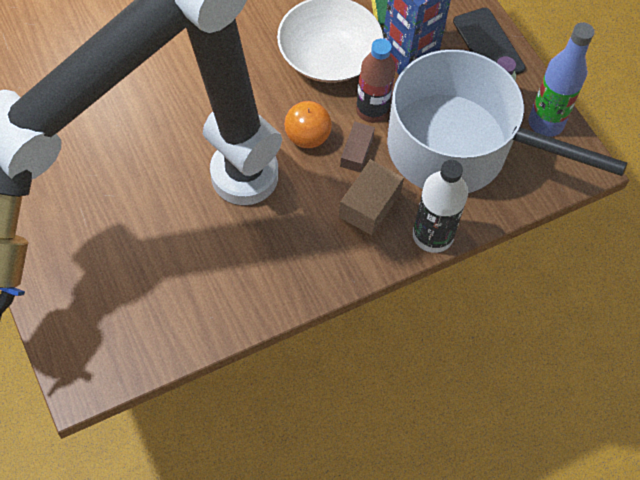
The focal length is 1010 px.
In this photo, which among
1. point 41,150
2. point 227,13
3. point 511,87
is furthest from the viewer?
point 511,87

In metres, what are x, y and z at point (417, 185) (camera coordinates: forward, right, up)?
(1.605, 0.154, 0.086)

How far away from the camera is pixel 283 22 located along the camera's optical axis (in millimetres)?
1687

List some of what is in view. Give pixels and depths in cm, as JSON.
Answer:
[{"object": "pot", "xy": [466, 120], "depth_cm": 166.4}]

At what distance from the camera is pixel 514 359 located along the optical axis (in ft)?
7.389

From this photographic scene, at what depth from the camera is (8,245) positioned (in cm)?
126.7

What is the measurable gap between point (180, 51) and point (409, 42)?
0.390 m

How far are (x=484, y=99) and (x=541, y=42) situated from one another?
1103 millimetres

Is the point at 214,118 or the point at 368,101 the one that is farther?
the point at 368,101

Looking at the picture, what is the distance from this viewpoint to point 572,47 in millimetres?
1490

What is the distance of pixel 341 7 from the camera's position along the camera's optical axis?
1.722 meters

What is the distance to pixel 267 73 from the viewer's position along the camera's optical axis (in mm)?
1699

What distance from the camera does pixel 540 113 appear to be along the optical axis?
1622mm

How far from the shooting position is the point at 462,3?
178.6 cm

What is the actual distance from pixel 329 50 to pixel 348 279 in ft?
1.410

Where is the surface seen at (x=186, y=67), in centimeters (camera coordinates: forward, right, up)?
(169.8, -22.4, 28.9)

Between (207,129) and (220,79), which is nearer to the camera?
(220,79)

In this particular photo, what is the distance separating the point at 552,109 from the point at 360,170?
317mm
